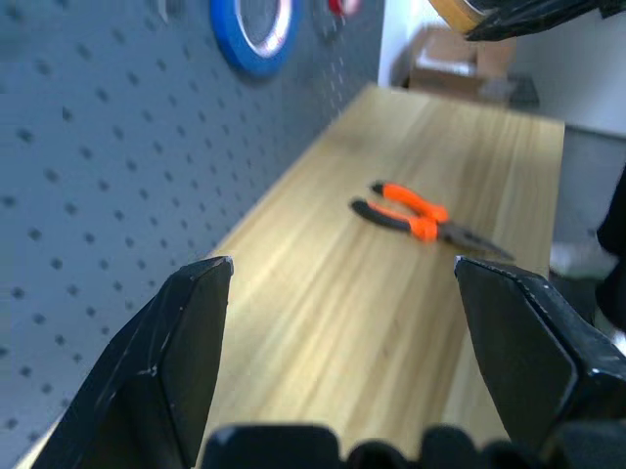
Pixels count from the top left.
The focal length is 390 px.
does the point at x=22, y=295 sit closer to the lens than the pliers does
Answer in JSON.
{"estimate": true}

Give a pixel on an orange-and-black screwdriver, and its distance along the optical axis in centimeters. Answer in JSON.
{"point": null, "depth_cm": null}

